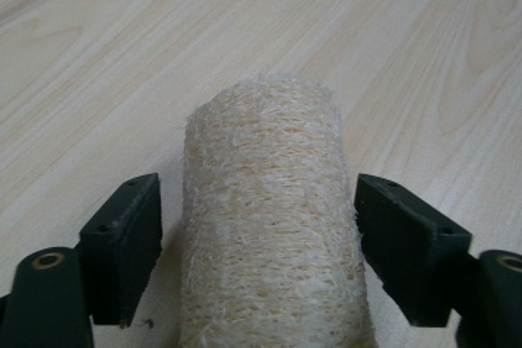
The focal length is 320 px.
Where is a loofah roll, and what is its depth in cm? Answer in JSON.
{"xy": [274, 282], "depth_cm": 6.5}
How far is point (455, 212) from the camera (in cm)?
12.3
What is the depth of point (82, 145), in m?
0.129
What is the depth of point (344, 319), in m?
0.065
